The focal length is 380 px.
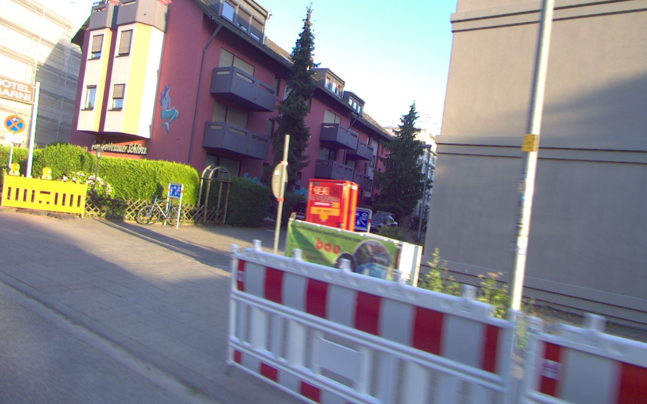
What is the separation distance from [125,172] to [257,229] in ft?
19.7

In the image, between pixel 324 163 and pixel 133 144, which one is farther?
pixel 324 163

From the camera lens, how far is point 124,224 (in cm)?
1282

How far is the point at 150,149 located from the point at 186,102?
11.2ft

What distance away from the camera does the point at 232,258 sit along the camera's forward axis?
898 cm

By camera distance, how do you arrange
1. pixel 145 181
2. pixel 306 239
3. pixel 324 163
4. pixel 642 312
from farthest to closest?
pixel 324 163, pixel 145 181, pixel 642 312, pixel 306 239

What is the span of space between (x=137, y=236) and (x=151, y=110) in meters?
11.8

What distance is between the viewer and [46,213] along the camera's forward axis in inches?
473

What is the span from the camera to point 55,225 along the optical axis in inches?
423

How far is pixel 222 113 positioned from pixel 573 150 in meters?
17.5

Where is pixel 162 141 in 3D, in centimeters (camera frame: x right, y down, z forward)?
(-843, -308, 2003)

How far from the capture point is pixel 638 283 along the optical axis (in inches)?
272

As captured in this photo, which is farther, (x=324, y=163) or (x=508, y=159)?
(x=324, y=163)

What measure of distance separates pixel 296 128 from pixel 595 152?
16470mm

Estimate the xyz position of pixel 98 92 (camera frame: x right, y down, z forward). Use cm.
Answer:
(-1232, -577, 2102)

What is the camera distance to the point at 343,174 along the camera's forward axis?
30.2 m

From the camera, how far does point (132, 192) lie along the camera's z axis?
15199 mm

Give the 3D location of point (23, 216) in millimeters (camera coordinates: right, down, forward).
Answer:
(-9027, 426, 11613)

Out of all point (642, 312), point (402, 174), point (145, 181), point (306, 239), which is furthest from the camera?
point (402, 174)

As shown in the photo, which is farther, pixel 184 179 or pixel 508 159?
pixel 184 179

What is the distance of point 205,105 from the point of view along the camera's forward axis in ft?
65.2

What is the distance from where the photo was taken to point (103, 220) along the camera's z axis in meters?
12.7

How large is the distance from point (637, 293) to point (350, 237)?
19.0 feet
